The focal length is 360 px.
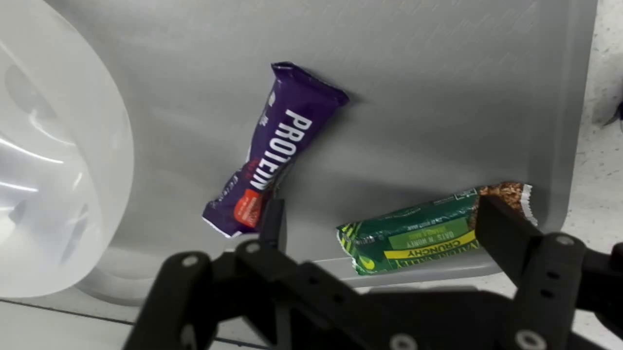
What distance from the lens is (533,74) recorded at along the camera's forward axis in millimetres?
203

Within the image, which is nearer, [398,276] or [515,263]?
[515,263]

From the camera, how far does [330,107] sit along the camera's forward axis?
0.208m

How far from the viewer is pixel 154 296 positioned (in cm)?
9.1

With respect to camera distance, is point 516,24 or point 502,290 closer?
point 516,24

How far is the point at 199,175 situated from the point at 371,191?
0.127 metres

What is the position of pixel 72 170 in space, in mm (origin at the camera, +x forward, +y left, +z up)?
(241, 164, 0)

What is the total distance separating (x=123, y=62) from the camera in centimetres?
22.3

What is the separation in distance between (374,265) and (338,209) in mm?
48

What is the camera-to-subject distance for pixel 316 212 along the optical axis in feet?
0.892

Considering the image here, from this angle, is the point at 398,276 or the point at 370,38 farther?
the point at 398,276

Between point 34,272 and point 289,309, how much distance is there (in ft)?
0.727

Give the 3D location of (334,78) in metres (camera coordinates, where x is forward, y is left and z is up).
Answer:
(0.216, -0.012, 0.057)

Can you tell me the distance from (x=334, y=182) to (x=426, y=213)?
0.067 meters

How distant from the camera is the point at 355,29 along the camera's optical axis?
200 mm

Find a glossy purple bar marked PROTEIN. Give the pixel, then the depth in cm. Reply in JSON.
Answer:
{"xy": [287, 133], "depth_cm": 21.3}

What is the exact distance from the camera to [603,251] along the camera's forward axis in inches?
10.67

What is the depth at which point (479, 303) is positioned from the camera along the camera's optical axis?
88 mm
